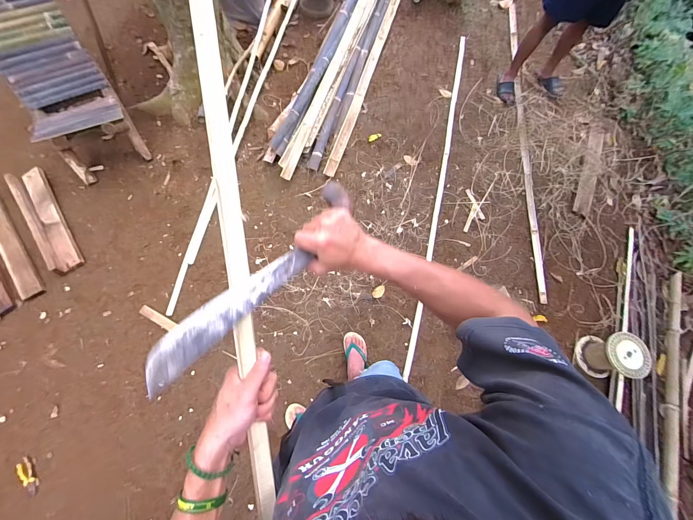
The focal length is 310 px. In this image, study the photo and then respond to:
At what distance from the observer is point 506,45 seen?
225.8 centimetres

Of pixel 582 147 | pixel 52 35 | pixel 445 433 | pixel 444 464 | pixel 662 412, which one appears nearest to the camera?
pixel 444 464

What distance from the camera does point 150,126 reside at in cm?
201.5

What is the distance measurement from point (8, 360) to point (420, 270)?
2.044m

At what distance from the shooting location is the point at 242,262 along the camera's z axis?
0.414 m

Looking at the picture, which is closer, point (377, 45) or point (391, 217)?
point (391, 217)

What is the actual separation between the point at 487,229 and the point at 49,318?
2316mm

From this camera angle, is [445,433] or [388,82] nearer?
[445,433]

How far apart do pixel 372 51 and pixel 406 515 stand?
250.3 centimetres

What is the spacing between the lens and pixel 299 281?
5.226 ft

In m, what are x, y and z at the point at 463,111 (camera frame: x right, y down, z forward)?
(0.768, -0.972, 2.032)

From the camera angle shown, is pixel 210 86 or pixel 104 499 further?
pixel 104 499

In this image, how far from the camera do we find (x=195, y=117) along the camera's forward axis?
1.996 meters

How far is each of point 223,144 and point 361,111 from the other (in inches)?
70.14

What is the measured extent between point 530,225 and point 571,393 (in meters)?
1.712

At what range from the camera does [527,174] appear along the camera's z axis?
1.863 meters

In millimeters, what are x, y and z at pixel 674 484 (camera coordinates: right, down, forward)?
(1301, 889, 1228)

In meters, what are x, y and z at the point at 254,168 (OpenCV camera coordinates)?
(-0.565, -0.563, 1.911)

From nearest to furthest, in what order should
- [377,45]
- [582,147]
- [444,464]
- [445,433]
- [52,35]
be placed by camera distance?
[444,464], [445,433], [52,35], [582,147], [377,45]

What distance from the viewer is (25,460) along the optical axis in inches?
52.00

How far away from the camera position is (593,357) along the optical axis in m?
1.409

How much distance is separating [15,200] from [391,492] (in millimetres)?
2417

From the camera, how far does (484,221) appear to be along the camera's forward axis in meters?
1.733
